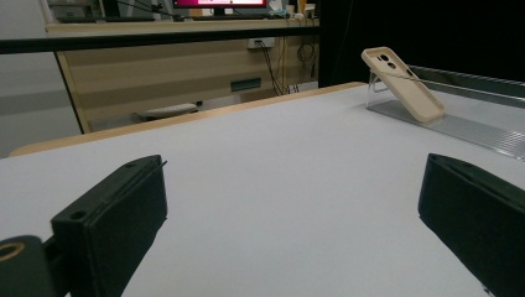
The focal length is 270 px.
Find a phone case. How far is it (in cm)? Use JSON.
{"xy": [425, 108], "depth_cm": 43.6}
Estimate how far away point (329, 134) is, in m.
0.409
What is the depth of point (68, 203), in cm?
26.3
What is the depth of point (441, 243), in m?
0.213
